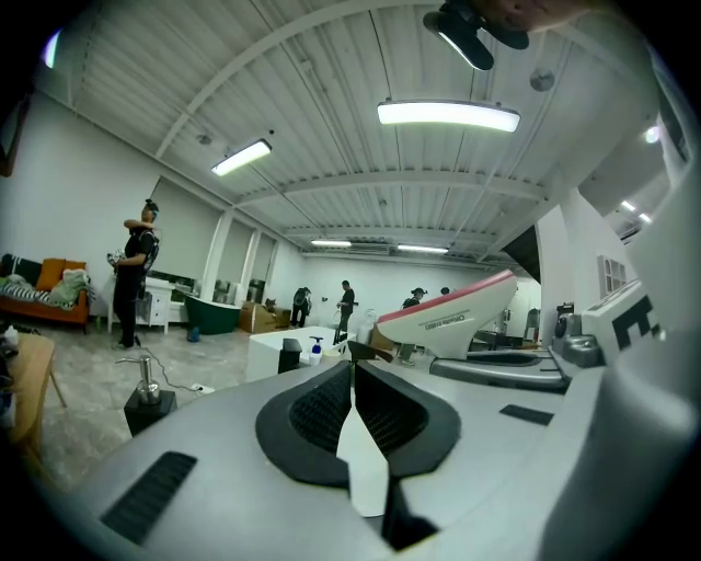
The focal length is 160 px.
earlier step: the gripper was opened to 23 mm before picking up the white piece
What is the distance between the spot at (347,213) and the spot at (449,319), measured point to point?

approximately 354 cm

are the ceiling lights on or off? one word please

on

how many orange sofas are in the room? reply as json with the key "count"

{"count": 1}

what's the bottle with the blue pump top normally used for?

it's used to dispense a liquid like soap or lotion.

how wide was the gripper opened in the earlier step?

23 mm

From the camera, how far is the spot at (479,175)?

approximately 161 cm

